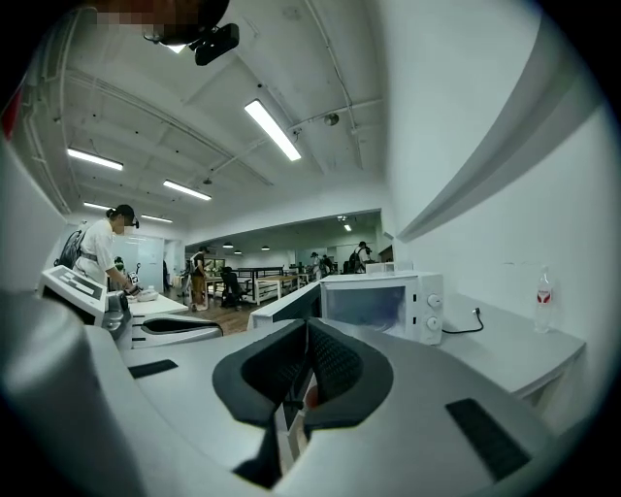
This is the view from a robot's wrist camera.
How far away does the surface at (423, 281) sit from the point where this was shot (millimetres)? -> About 382 mm.
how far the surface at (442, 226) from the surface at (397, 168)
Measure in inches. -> About 41.4 in.
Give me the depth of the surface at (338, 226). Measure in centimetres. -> About 476.1 cm.
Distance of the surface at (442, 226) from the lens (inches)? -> About 40.6 in.
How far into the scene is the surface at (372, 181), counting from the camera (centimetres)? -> About 278.6 cm.
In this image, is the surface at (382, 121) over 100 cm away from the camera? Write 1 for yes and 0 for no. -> 1
